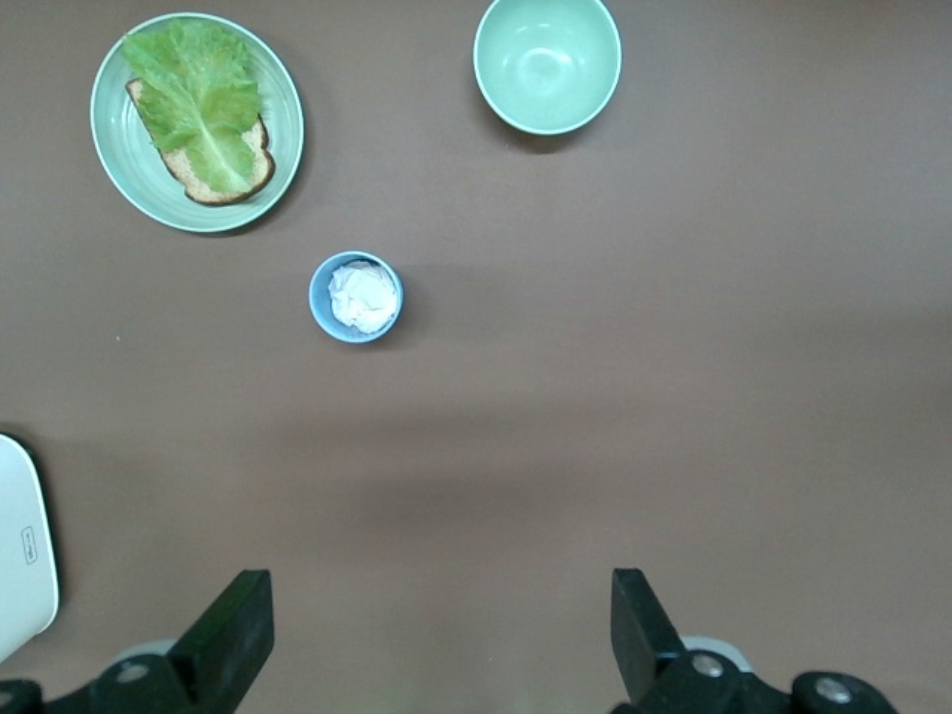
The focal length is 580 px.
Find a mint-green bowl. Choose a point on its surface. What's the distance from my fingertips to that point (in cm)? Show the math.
Where the fingertips would meet: at (444, 581), depth: about 16.4 cm
Mint-green bowl: at (546, 55), depth: about 55.6 cm
Ahead = object depth - fingertip depth = 55.6 - 16.4 = 39.2 cm
Right of the fingertips: about 7.4 cm
Down from the fingertips: about -36.1 cm
Total distance = sqrt(ahead^2 + right^2 + down^2) = sqrt(39.2^2 + 7.4^2 + (-36.1)^2) = 53.8 cm
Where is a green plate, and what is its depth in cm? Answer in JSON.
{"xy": [130, 159], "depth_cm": 55.6}
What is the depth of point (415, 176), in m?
0.581
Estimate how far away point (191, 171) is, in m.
0.549
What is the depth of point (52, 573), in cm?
61.5
